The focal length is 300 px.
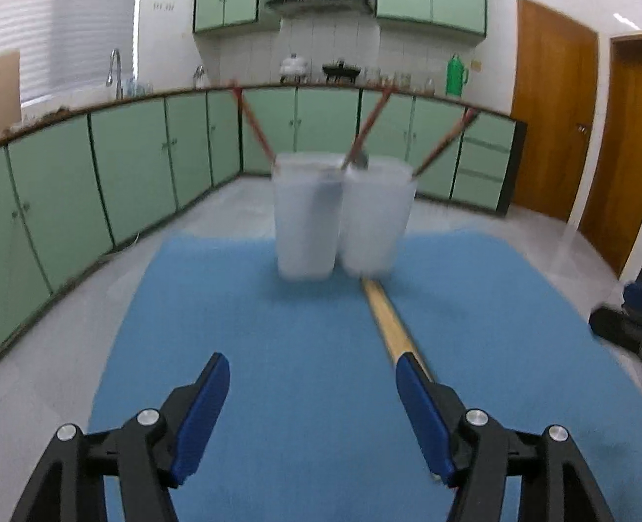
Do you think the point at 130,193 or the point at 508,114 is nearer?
the point at 130,193

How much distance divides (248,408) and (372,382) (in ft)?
0.321

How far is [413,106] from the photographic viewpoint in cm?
180.5

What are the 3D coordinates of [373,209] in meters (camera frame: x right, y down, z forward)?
(0.053, -0.052, 0.300)

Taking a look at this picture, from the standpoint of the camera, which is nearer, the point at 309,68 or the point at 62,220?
the point at 62,220

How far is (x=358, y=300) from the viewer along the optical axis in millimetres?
309

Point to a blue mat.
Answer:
(292, 355)

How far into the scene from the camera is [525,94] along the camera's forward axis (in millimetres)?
1868

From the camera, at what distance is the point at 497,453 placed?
54mm

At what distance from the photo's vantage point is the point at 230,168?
2.238 metres

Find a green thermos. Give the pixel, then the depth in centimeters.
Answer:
[456,75], 165.2 centimeters

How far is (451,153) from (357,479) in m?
2.144

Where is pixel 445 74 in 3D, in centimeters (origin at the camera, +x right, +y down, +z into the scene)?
(103.9, -158.0, 203.9)

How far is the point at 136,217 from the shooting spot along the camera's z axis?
138.0 centimetres

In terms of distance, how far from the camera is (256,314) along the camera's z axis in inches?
11.17

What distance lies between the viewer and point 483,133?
68.49 inches

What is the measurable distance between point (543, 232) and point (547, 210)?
0.639 meters

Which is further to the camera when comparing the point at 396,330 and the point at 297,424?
the point at 396,330

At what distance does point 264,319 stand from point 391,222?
16.2 cm
